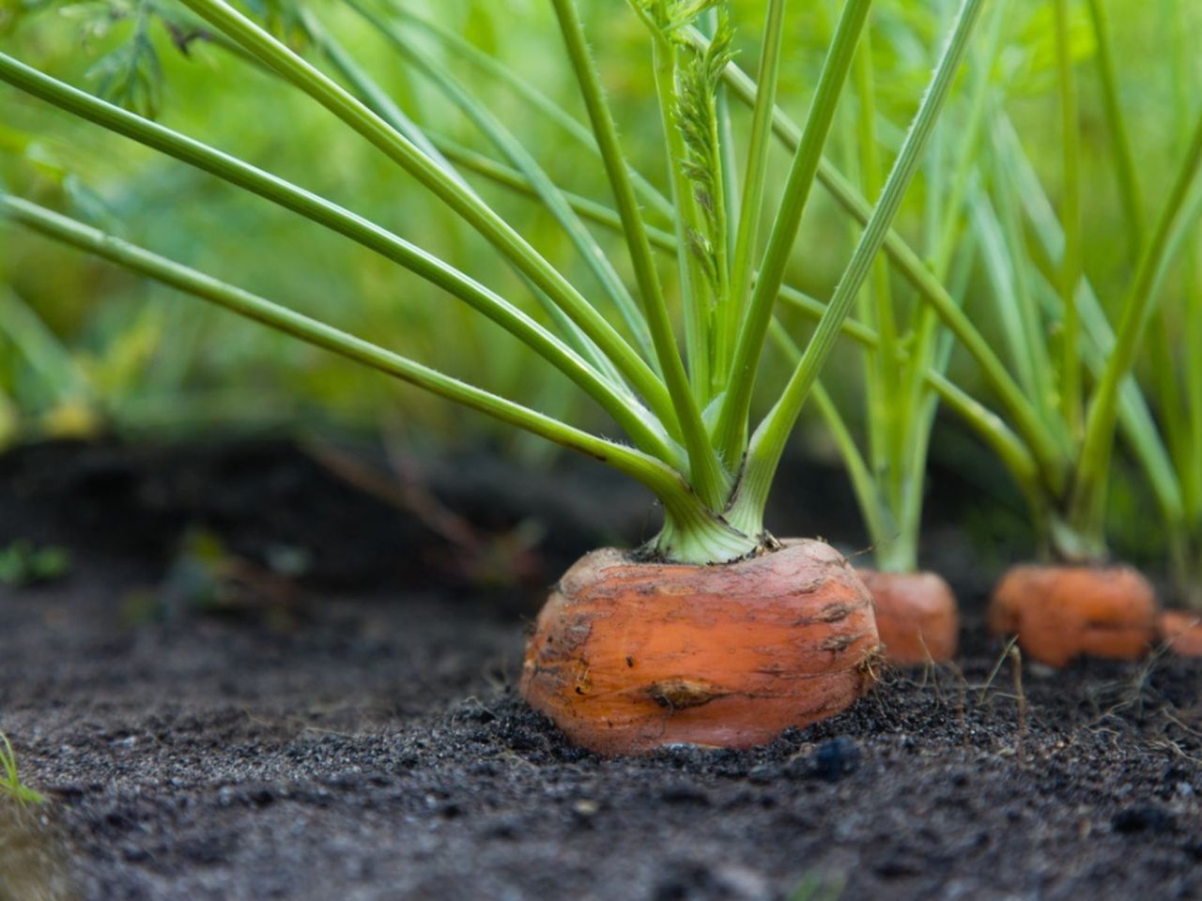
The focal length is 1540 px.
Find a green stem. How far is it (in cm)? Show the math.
Location: (924, 287)
Opposite edges: (694, 31), (1065, 467)
Span in pixels = sqrt((1065 - 694)^2 + (467 - 31)^2) = 572 px
True span: about 12.4 cm
Depth = focal length * true span / span in pixels = 1540 * 12.4 / 572 = 33.4 cm
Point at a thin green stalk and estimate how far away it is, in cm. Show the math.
Location: (878, 285)
Opposite edges: (863, 37), (888, 494)
Span in pixels = sqrt((888 - 863)^2 + (494 - 37)^2) = 458 px
True span: about 10.6 cm
Depth = focal length * true span / span in pixels = 1540 * 10.6 / 458 = 35.6 cm
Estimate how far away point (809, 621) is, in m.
0.287
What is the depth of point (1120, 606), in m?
0.363
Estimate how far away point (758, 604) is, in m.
0.286
